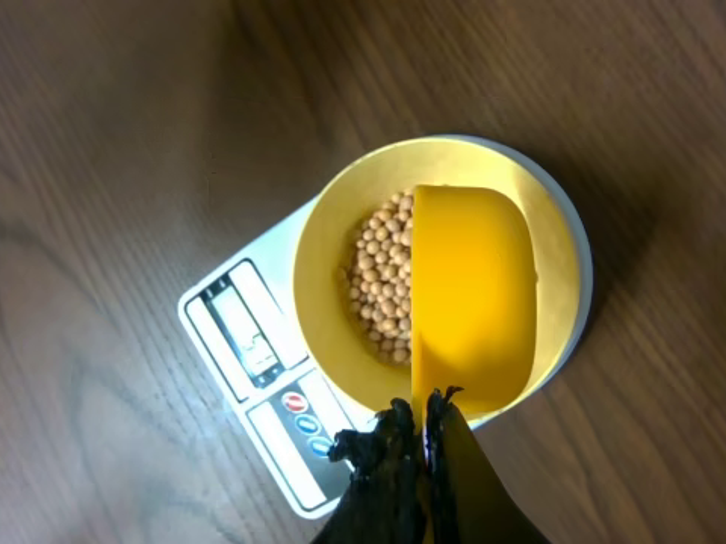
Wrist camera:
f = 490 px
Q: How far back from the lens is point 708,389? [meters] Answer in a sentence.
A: In camera coordinates, point 708,389 has a depth of 0.247 meters.
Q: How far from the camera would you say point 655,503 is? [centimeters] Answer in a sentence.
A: Measured from the camera, point 655,503 is 25.3 centimeters away.
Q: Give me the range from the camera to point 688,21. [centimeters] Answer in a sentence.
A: Point 688,21 lies at roughly 25.0 centimeters from the camera.
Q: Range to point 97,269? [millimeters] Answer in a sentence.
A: Point 97,269 is at a depth of 331 millimeters.
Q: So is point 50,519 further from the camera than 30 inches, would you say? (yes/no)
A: No.
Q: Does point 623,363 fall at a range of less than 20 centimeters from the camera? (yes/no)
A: No.
